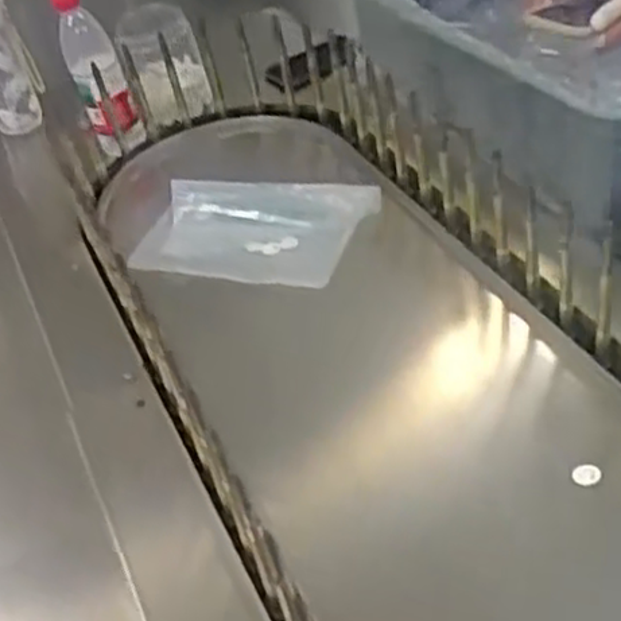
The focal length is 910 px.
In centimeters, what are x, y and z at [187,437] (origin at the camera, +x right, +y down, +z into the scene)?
(-10.9, 11.2, 80.5)

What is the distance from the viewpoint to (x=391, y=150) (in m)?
1.046

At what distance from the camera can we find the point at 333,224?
99.5 cm

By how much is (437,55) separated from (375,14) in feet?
0.494

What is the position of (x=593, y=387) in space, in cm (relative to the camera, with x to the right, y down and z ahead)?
(24.4, 6.6, 78.6)

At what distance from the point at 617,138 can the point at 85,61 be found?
61.5 cm

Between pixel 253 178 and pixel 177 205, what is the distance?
0.094 m

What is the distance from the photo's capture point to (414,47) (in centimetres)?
104.1

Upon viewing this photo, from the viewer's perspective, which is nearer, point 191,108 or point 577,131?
point 577,131

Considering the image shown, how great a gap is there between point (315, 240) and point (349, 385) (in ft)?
0.537

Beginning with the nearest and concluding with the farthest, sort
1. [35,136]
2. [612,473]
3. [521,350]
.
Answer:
[612,473] → [521,350] → [35,136]

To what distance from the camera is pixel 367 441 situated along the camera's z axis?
92.0cm

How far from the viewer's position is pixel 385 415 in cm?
92.0

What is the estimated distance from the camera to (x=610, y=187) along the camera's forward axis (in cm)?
93.1

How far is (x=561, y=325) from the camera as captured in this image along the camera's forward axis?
830 millimetres

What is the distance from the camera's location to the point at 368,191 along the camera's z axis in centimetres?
101.9

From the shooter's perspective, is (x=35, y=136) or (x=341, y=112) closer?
(x=341, y=112)

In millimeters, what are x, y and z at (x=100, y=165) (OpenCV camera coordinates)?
(-256, -177, 1113)

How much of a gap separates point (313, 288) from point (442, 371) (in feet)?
0.519

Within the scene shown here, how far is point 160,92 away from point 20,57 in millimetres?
192

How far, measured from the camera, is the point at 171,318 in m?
0.975

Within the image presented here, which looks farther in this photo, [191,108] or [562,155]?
[191,108]

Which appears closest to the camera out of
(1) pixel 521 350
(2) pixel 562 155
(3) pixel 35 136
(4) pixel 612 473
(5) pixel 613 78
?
(4) pixel 612 473
